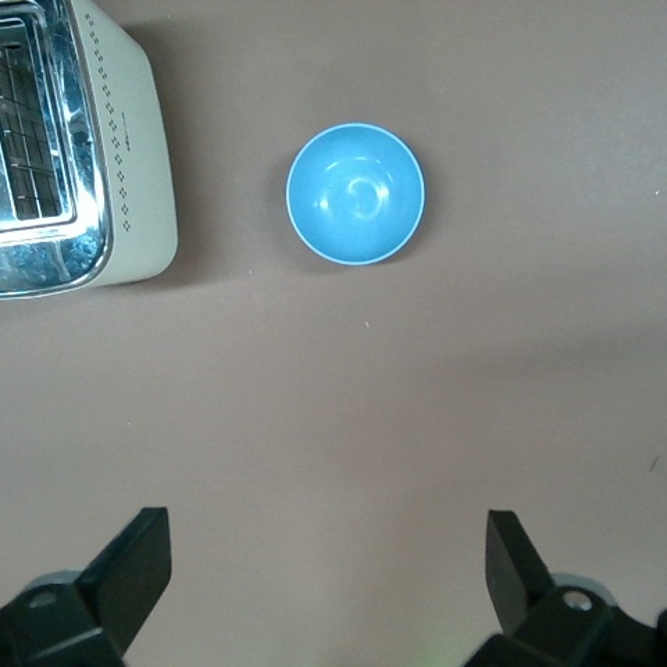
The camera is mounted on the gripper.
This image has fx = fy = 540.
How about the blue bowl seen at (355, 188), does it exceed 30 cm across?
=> no
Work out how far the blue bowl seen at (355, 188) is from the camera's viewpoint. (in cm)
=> Close to 55.9 cm.
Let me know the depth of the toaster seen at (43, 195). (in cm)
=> Somewhere near 42.5 cm.
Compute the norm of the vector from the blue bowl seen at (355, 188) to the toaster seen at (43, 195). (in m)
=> About 0.284 m, straight-line.
